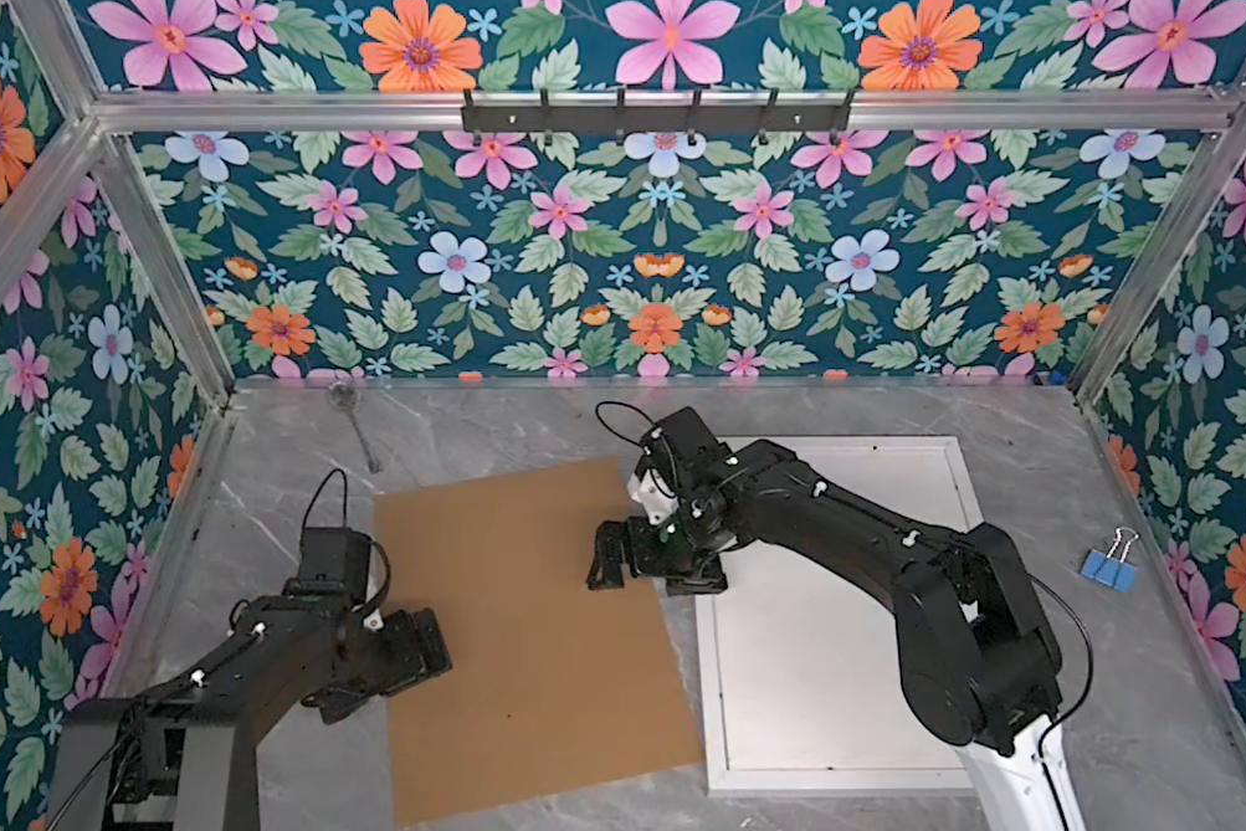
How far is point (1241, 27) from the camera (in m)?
0.89
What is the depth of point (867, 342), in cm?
121.4
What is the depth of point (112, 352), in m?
1.03
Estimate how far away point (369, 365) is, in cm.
124.0
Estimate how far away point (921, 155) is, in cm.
100.4
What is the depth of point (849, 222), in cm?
107.5
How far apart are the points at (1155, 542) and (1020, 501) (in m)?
0.19
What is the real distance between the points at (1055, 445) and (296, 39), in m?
1.00
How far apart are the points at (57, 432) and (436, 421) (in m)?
0.43
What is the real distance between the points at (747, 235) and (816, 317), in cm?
16.4
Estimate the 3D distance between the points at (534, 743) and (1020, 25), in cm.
85.9
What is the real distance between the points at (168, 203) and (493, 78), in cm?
41.8
